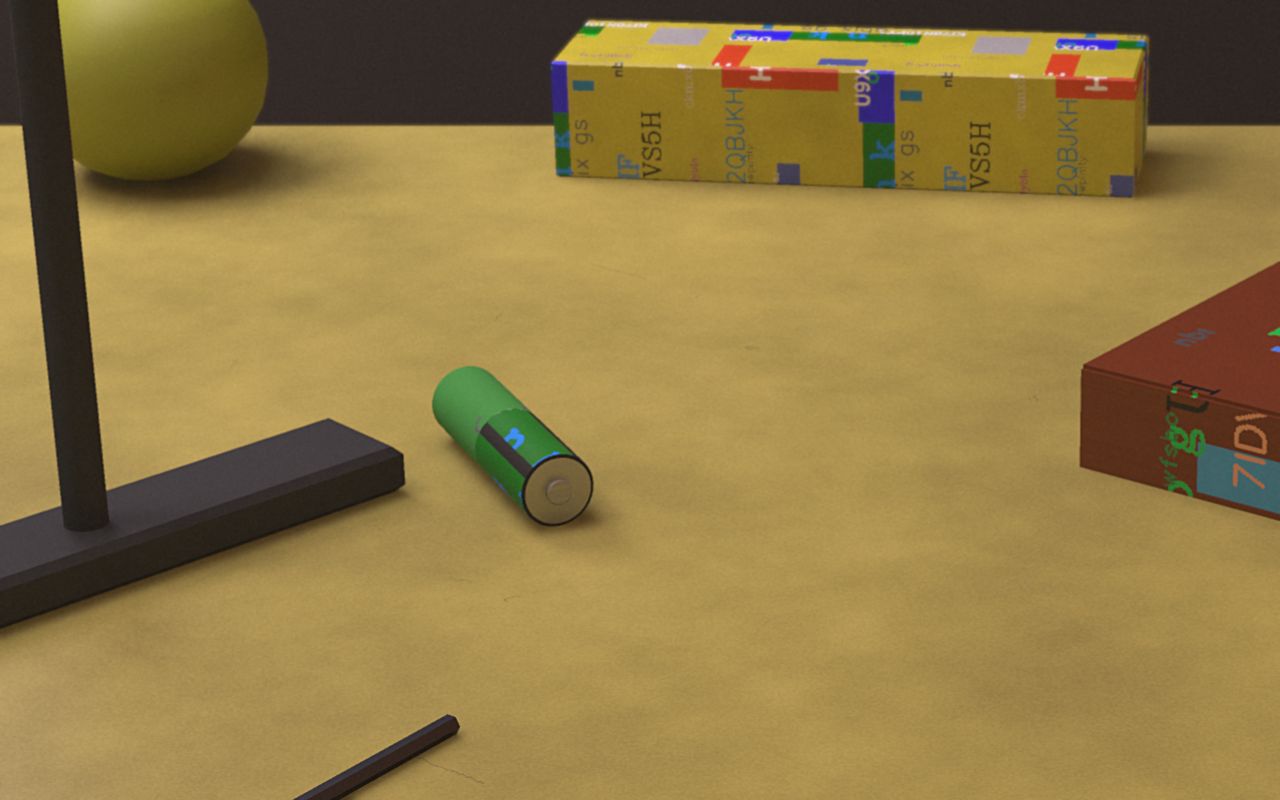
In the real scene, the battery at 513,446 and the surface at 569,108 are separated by 256 mm, point to point.
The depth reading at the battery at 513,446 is 817 mm.
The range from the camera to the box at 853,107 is 1032 mm.
